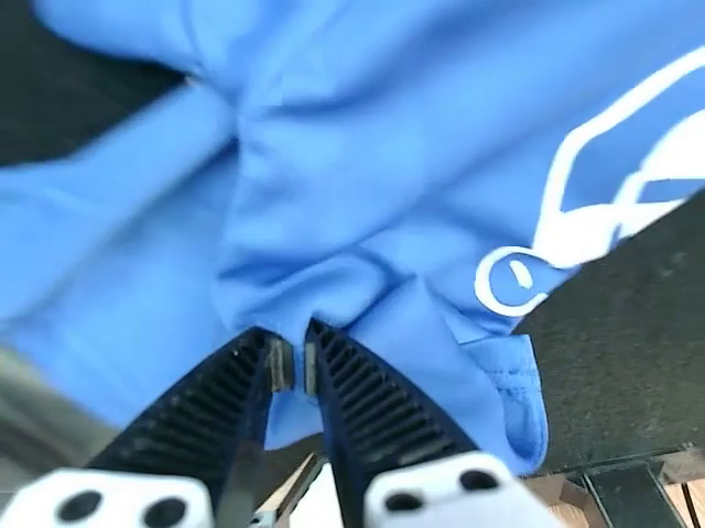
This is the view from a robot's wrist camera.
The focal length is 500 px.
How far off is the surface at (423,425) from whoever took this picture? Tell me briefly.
It's roughly 9.2 cm from the lens.
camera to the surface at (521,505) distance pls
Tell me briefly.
Somewhere near 7.2 cm.
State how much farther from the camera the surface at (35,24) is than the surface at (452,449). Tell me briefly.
My estimate is 5.1 cm.
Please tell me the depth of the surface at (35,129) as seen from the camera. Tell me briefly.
15.3 cm from the camera.
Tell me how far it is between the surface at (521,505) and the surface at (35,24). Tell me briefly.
16.1 cm or so.
